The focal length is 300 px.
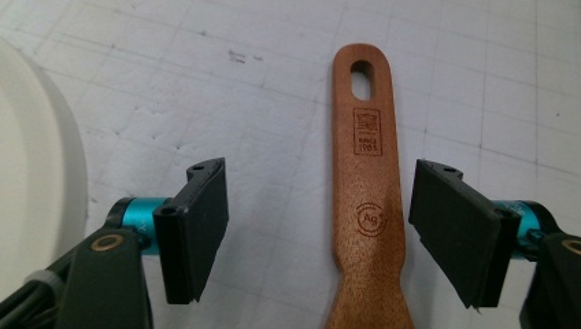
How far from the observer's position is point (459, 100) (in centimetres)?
13.1

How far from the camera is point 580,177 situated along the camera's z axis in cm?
12.1

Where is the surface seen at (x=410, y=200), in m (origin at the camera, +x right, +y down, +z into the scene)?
(0.046, 0.014, 0.115)

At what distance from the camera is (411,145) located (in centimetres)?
12.3

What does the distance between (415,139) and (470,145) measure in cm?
2.3

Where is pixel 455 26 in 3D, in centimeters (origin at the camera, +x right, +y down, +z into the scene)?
(8.1, -6.8, 14.6)

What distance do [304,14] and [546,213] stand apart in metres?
0.12

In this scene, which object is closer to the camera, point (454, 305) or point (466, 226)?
point (466, 226)

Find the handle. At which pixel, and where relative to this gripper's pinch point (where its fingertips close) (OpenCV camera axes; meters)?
[365,170], offset (0.018, -0.005, -0.002)

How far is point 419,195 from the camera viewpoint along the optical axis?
0.296ft

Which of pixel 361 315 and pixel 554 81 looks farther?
pixel 554 81

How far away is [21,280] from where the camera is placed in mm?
90

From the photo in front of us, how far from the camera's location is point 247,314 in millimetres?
99

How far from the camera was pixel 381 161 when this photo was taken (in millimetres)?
113

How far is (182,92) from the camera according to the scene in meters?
0.13

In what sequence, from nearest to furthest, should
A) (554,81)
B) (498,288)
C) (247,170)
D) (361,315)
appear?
(498,288) < (361,315) < (247,170) < (554,81)

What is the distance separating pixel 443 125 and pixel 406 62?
0.03 meters

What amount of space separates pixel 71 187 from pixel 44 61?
0.218 ft
